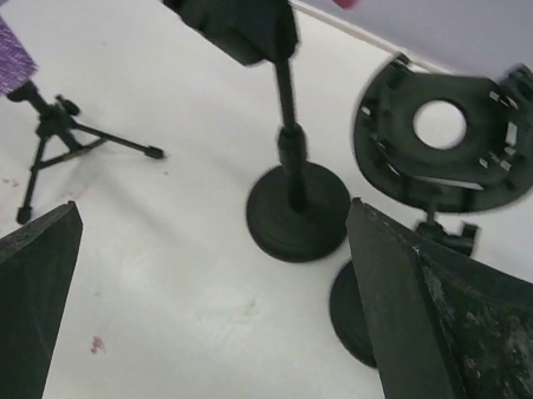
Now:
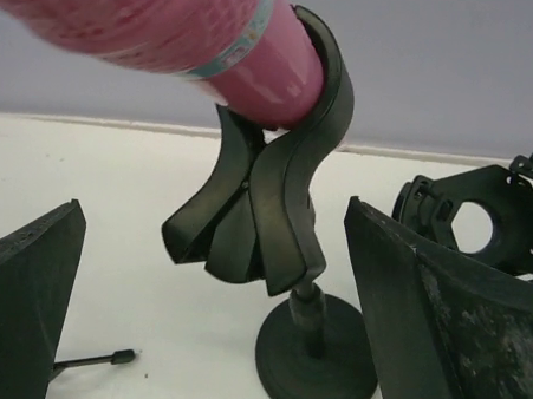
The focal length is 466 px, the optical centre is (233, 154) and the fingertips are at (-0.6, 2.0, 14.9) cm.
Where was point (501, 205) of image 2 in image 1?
[475, 114]
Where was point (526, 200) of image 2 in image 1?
[498, 111]
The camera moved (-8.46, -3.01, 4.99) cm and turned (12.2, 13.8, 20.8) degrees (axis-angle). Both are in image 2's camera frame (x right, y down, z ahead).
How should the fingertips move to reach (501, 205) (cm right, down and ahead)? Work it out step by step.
In image 1: (475, 114)
Lens distortion: small
Without the rotation = (475, 114) rotated by (-12.2, -13.8, -20.8) degrees = (337, 154)
Shift in x = 337 − 501 = -164 px
Pixels from centre = 337 − 233 = 104 px
Depth = (focal length × move right − pixels from centre × move ahead) ÷ shift = (466 × (-8.46) − 104 × 4.99) ÷ (-164) = (-3942.36 − 518.96) ÷ (-164) = -4461.32 ÷ (-164) = 27.2 cm
Right of the camera ≈ 15.8 cm
Down from the camera ≈ 3.0 cm
Offset = (right, down, depth) − fingertips = (15.8, 3.0, 27.2) − (-0.6, 2.0, 14.9) = (16.4, 1.0, 12.3) cm
Would closing now pinch that exact spot? no
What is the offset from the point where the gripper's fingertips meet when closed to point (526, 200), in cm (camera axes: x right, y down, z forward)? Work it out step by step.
In image 1: (498, 111)
Lens distortion: small
Without the rotation = (498, 111) rotated by (-12.2, -13.8, -20.8) degrees = (353, 145)
Shift in x = 353 − 526 = -173 px
Pixels from centre = 353 − 233 = 120 px
Depth = (focal length × move right − pixels from centre × move ahead) ÷ shift = (466 × (-8.46) − 120 × 4.99) ÷ (-173) = (-3942.36 − 598.8) ÷ (-173) = -4541.16 ÷ (-173) = 26.2 cm
Right of the camera ≈ 16.7 cm
Down from the camera ≈ 2.6 cm
Offset = (right, down, depth) − fingertips = (16.7, 2.6, 26.2) − (-0.6, 2.0, 14.9) = (17.3, 0.6, 11.3) cm
Would closing now pinch that exact spot? no
